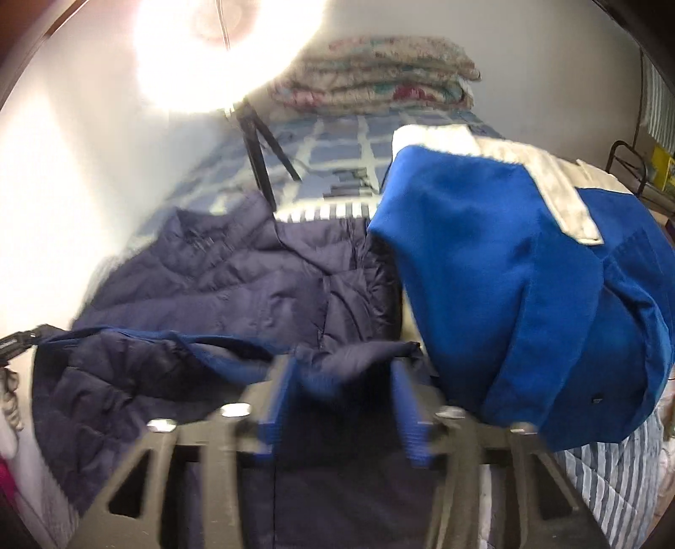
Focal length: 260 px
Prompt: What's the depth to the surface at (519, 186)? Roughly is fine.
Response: 0.16 m

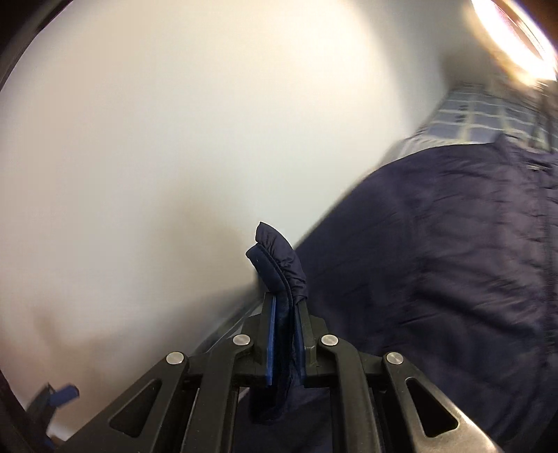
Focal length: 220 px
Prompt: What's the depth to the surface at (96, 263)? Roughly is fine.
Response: 0.16 m

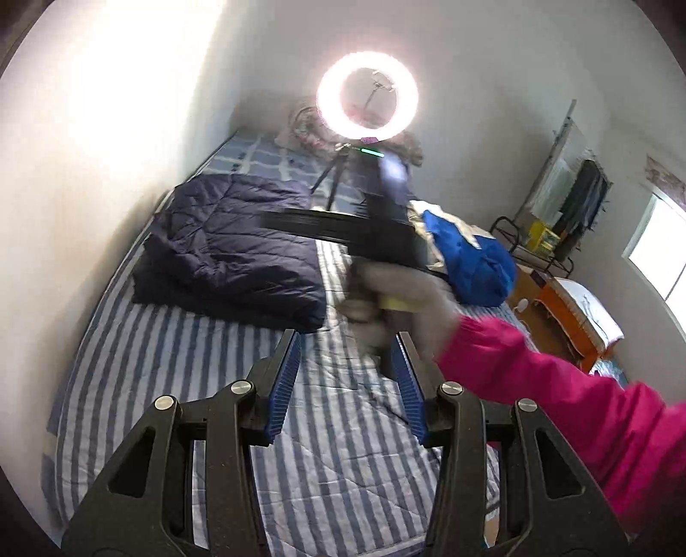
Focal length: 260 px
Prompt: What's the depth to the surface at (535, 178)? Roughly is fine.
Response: 1.98 m

